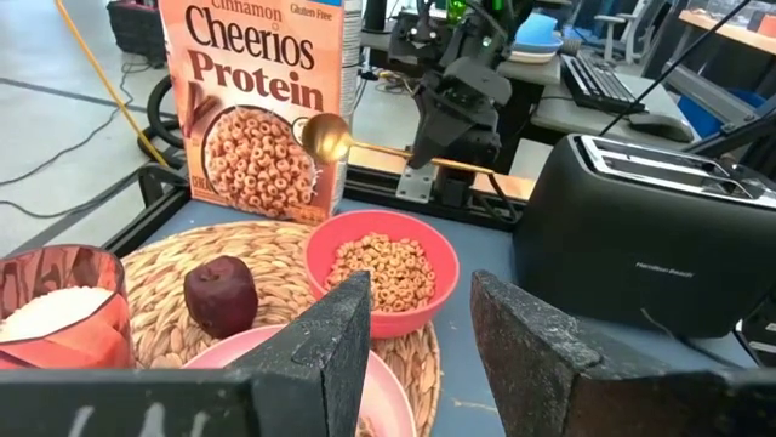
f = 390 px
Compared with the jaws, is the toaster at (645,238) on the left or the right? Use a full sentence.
To line up with the toaster at (645,238), the gripper must shift right.
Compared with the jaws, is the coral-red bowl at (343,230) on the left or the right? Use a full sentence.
To line up with the coral-red bowl at (343,230), the gripper must shift left.
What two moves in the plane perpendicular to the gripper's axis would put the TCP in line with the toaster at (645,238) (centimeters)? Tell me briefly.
Move the gripper 23.7 cm right and 8.9 cm down.
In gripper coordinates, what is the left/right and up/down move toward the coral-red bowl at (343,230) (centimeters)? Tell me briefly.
Move 6.2 cm left and 9.7 cm down.
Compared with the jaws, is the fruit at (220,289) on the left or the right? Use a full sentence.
To line up with the fruit at (220,289), the gripper must shift left.
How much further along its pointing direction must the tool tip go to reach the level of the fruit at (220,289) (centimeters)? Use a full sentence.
The forward offset of the fruit at (220,289) from the gripper's fingertips along the approach axis is 19.0 cm.
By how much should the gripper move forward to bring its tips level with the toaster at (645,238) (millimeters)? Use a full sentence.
The gripper's remaining advance to be level with the toaster at (645,238) is 256 mm.
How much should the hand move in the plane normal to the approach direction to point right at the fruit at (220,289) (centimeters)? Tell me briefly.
The gripper should go 15.3 cm left and 10.9 cm down.
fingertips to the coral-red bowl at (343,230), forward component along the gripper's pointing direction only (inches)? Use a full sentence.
The forward offset of the coral-red bowl at (343,230) from the gripper's fingertips along the approach axis is 11.8 in.
